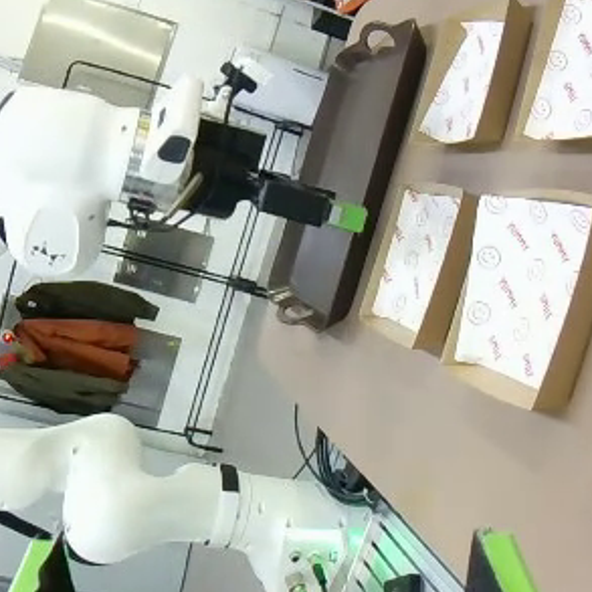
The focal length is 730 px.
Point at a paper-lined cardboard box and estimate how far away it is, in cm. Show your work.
Pixel: (409, 300)
Edges: (398, 342), (442, 187)
Span in the image = √((442 - 398)² + (342 - 187)²) = 161 px
Actual span ≈ 15.1 cm
Distance = focal length × actual span / span in the image = 730 × 15.1 / 161 = 68.5 cm
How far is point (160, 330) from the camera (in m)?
4.28
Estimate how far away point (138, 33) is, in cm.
396.9
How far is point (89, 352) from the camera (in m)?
3.97
